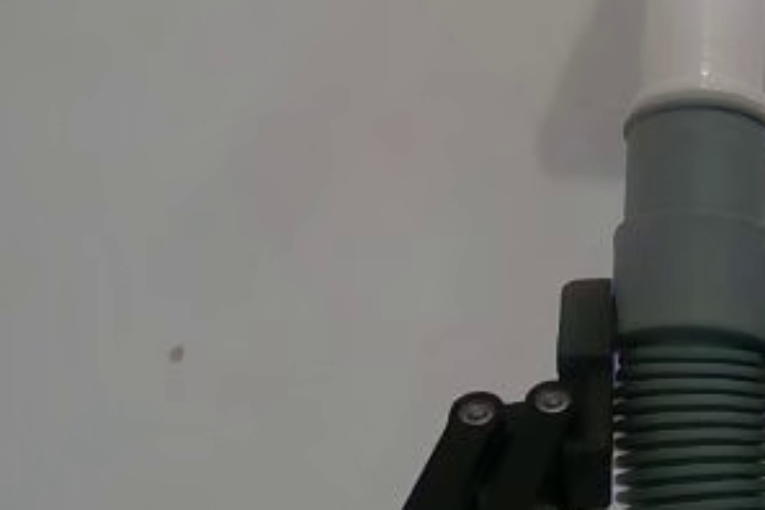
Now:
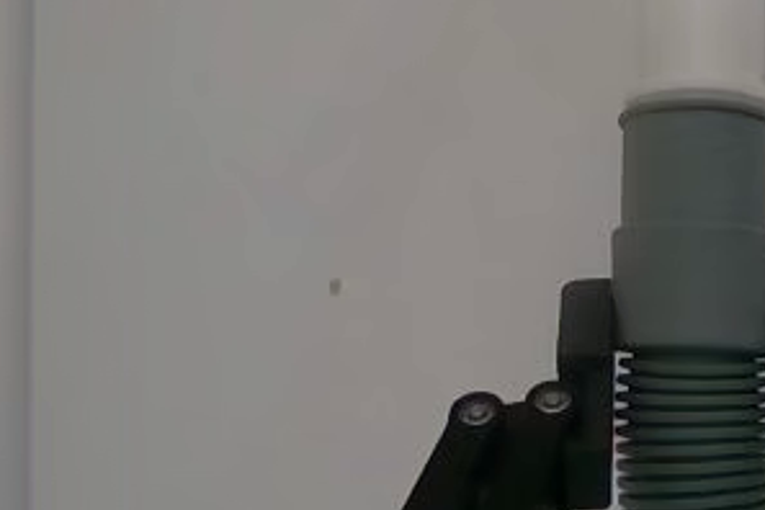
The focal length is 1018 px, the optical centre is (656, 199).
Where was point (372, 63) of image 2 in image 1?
[263, 147]
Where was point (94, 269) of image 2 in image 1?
out of view
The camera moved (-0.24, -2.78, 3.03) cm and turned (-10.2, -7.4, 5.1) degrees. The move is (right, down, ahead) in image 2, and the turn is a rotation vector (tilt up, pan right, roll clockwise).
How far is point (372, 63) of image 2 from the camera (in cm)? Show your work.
Same point in image 1: (263, 147)
Lens distortion: small
Without the rotation = (263, 147) rotated by (10.2, 7.4, -5.1) degrees = (390, -3)
Shift in y = -3 - 63 = -66 px
Pixels from centre = -3 - 199 = -202 px
Depth = (focal length × move down - pixels from centre × move ahead) / shift = (1018 × (-2.78) - (-202) × 3.03) / (-66) = (-2830.04 - (-612.06)) / (-66) = -2217.98 / (-66) = 33.6 cm
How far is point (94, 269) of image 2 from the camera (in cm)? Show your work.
Same point in image 1: out of view, so can't triangulate
Estimated depth ≈ 35.2 cm
